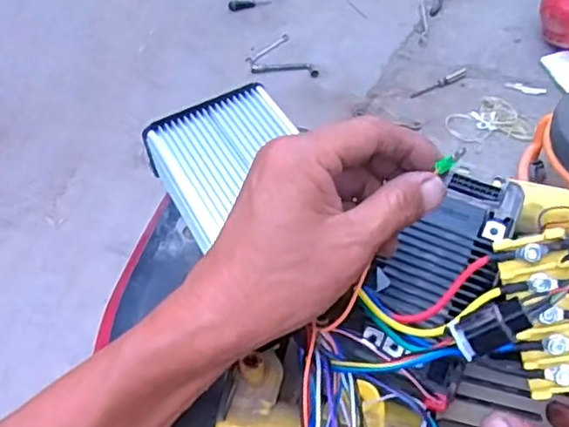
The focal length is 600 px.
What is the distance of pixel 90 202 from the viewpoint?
1.21m

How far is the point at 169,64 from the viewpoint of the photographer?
4.810ft

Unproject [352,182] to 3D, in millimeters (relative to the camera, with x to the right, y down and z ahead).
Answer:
(37, -17, 322)

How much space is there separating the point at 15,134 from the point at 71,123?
0.13m

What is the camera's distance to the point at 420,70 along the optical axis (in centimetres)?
143.0

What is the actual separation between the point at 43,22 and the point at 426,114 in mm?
1018

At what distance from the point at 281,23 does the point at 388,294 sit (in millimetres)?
1319

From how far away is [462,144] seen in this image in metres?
1.29

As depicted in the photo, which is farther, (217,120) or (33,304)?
(33,304)

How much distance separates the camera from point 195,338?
0.27 meters

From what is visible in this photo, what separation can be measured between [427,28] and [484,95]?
0.28 m

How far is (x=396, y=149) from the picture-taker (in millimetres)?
297

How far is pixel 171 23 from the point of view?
1.58 meters

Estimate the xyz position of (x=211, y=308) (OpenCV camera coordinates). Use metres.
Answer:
(-0.034, 0.044, 0.276)

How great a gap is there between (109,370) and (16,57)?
1404 mm

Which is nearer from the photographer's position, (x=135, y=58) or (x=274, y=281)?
(x=274, y=281)

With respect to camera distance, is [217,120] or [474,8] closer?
[217,120]

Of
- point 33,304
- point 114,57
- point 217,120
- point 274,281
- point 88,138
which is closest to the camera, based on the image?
point 274,281

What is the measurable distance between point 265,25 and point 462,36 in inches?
19.81

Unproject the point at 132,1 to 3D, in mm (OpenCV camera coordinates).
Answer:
(-417, -580, 1636)

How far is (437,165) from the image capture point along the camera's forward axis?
11.89 inches

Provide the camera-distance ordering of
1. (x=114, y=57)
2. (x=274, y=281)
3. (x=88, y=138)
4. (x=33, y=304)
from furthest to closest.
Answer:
1. (x=114, y=57)
2. (x=88, y=138)
3. (x=33, y=304)
4. (x=274, y=281)

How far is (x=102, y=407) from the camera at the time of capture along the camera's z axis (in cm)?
26.9
